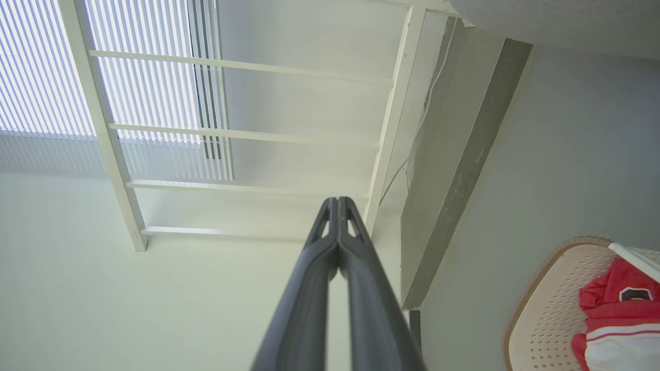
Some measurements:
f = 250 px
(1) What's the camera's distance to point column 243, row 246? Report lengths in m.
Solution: 0.970
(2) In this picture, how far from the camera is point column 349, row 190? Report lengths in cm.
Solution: 110.7
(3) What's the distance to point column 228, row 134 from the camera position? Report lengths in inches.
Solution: 29.4
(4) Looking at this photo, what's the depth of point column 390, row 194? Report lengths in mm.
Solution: 1081
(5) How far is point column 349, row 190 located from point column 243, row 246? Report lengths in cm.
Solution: 48.9
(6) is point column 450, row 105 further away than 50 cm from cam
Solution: Yes
